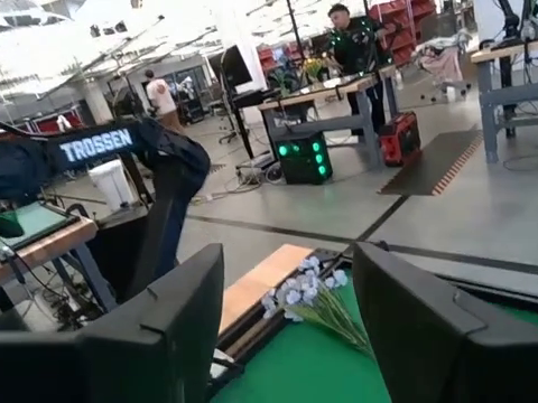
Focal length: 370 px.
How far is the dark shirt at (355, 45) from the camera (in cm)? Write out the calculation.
Real size ~ 45.7 cm
Endpoints: (330, 48), (380, 44)
Size in pixels = sqrt((380 - 330)**2 + (48 - 44)**2) = 50 px
Distance from the camera = focal length * real size / size in pixels = 370 * 45.7 / 50 = 338.2 cm
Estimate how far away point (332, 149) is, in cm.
423.3
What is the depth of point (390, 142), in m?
3.26
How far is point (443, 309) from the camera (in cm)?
6.6
